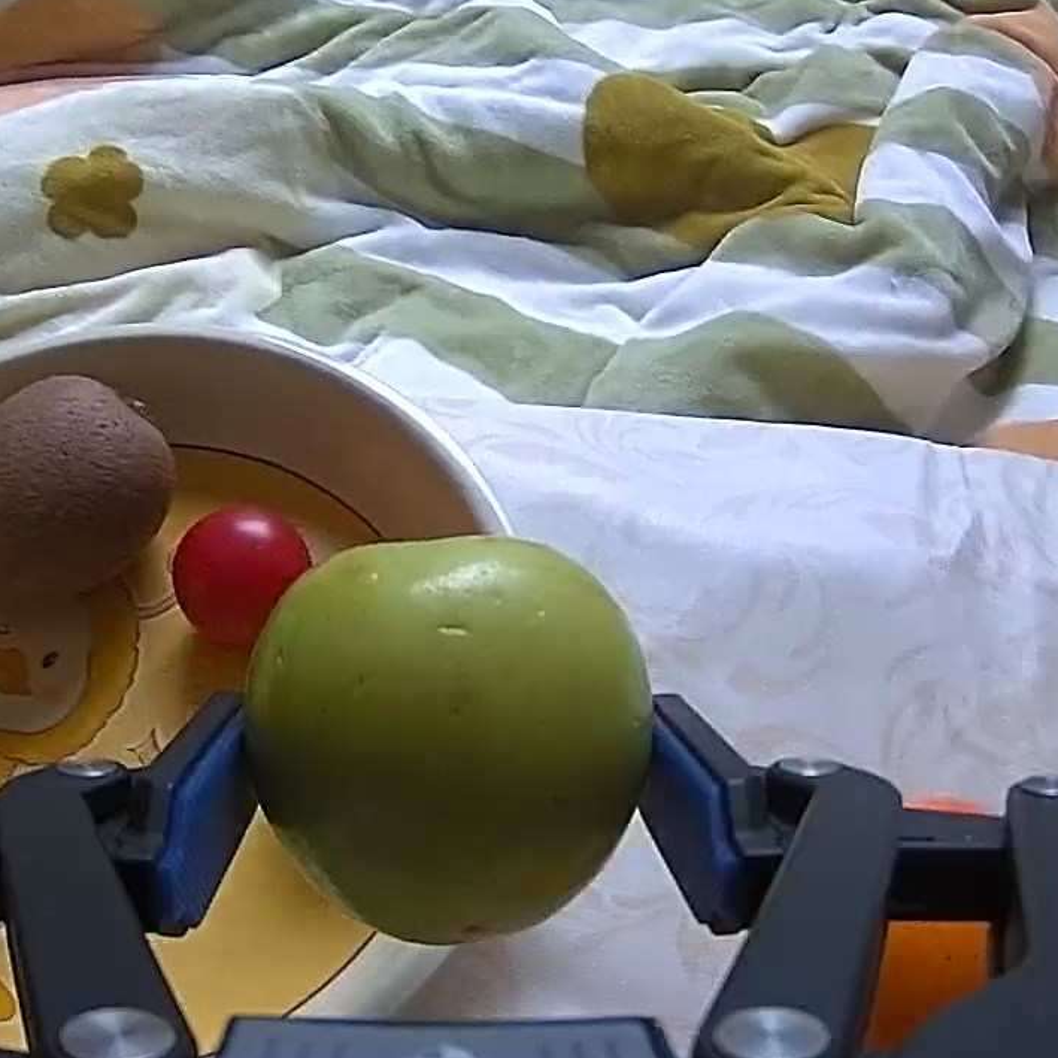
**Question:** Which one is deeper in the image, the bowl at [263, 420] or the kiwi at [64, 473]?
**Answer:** bowl

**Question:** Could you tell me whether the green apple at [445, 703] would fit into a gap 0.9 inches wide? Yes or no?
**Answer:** no

